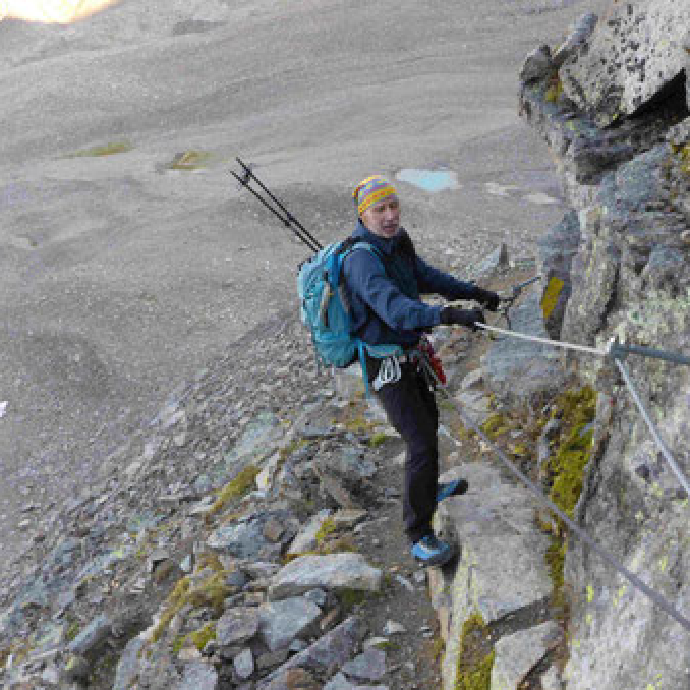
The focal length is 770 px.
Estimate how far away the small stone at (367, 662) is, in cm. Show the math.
Opposite edges: (341, 667), (387, 667)
Actual span ~ 38.2 cm
Span in pixels = 387 - 341 = 46 px
Distance from the camera = focal length * actual span / span in pixels = 770 * 38.2 / 46 = 639.4 cm
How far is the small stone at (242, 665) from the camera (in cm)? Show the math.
Opposite edges: (245, 647), (244, 680)
Actual span ~ 29.5 cm
Span in pixels = sqrt((245 - 244)**2 + (680 - 647)**2) = 33 px
Distance from the camera = focal length * actual span / span in pixels = 770 * 29.5 / 33 = 688.3 cm
